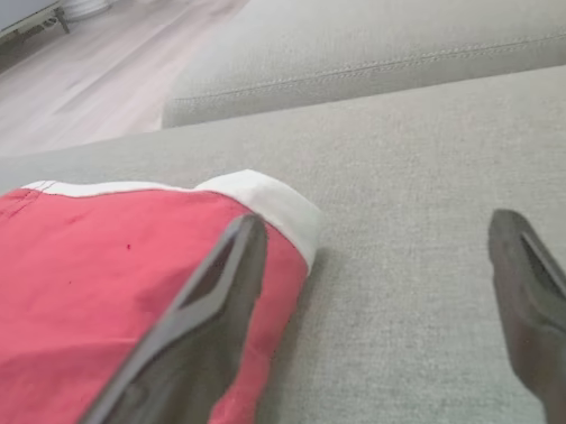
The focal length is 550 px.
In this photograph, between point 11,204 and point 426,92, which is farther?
point 426,92

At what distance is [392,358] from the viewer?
197 millimetres

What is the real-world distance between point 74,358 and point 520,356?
0.473 feet

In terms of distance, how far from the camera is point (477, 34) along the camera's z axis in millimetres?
543

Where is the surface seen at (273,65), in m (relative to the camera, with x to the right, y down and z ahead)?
(-0.010, -0.167, 0.634)

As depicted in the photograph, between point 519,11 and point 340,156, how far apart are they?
35.4 centimetres

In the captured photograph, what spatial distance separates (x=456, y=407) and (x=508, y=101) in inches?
8.79

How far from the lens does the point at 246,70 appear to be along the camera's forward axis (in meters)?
0.65

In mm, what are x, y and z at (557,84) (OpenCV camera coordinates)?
(177, -82, 332)

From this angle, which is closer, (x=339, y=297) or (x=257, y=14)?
(x=339, y=297)

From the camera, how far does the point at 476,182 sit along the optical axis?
0.26 meters

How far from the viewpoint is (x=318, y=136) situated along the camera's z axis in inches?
14.49

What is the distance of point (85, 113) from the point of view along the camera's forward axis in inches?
72.93

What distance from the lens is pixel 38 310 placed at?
208mm

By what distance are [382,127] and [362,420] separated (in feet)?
0.69

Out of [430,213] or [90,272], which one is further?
[430,213]

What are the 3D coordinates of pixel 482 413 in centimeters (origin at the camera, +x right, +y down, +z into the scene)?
(6.3, 6.4, 16.9)

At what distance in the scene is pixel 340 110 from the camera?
1.316 ft

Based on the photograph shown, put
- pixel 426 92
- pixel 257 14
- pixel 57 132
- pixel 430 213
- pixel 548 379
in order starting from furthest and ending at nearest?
pixel 57 132 > pixel 257 14 > pixel 426 92 > pixel 430 213 > pixel 548 379

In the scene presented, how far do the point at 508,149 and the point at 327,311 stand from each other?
0.440 ft

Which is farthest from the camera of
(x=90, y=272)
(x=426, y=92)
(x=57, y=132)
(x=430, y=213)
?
(x=57, y=132)

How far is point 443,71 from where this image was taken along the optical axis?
1.807ft

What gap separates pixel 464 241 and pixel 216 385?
0.17 m
